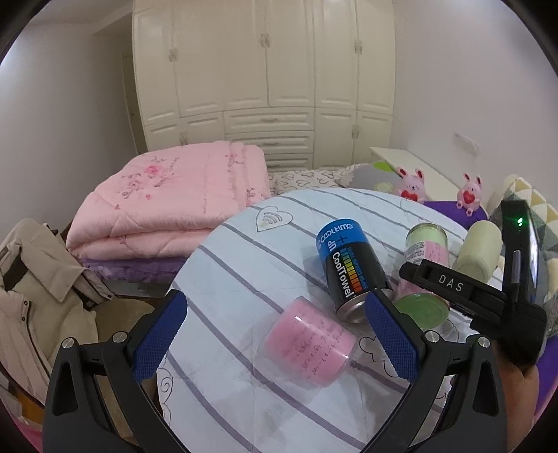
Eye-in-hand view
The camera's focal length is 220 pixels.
Give me the depth of the spot at pixel 408,221. Measure in inches. -> approximately 13.6 in
What's the distance to the short pink-sleeved cup located at 307,345 from the camera position (inches)? -> approximately 5.7 in
Does the spot at pixel 157,94 appear deeper in the image than the spot at pixel 244,327? Yes or no? -> yes
I want to know how far the spot at pixel 383,136 is from the camera. Measure in inches. -> approximately 69.0 in
